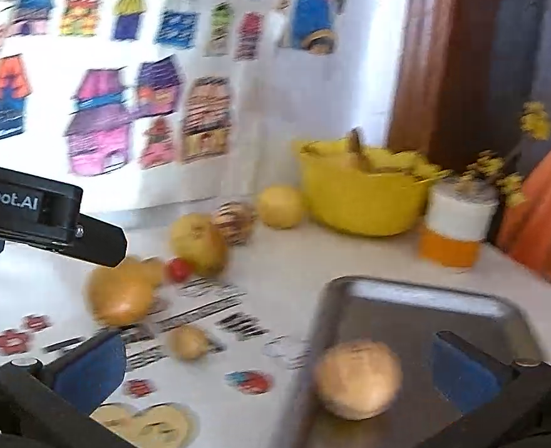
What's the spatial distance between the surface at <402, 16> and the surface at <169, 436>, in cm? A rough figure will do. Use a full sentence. The vector from the surface at <402, 16> to the surface at <169, 436> has a length of 67 centimeters.
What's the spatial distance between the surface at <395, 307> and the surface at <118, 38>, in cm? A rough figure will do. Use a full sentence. The vector from the surface at <395, 307> to the surface at <118, 38> has a length of 38 centimeters.
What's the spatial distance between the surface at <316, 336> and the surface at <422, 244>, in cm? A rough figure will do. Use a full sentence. The vector from the surface at <316, 336> to the surface at <422, 244> has a length of 25 centimeters.
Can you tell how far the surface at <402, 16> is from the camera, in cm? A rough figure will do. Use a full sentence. The camera sees the surface at <402, 16> at a depth of 67 centimeters.
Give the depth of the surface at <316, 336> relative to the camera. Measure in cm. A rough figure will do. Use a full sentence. The surface at <316, 336> lies at roughly 38 centimeters from the camera.
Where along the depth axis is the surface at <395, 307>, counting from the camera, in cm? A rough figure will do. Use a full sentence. From where the picture was taken, the surface at <395, 307> is about 44 centimeters away.
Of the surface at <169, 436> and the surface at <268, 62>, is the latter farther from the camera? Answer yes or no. Yes.
